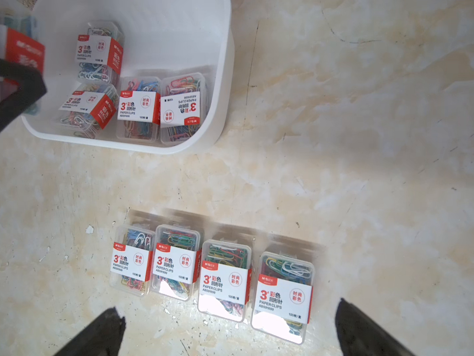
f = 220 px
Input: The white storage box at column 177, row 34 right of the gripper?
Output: no
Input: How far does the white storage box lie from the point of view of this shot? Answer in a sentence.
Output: The picture puts the white storage box at a depth of 27.6 centimeters.
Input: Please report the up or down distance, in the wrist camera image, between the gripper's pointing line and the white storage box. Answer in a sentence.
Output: In the gripper's own frame, the white storage box's up/down displacement from the approach line is 13.0 centimeters up.
